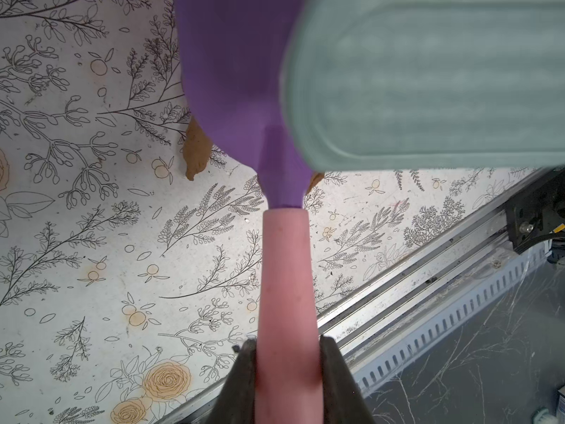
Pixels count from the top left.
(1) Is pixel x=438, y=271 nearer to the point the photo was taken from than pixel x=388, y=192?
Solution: no
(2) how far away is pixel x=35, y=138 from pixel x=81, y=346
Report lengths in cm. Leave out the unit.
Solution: 14.8
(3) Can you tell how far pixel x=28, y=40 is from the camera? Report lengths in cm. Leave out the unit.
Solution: 14.5
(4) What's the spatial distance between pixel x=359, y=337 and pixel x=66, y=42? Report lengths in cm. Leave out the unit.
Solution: 33.9
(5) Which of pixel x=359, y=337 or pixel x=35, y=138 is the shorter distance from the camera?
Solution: pixel x=35, y=138
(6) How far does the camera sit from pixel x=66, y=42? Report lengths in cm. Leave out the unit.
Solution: 14.9
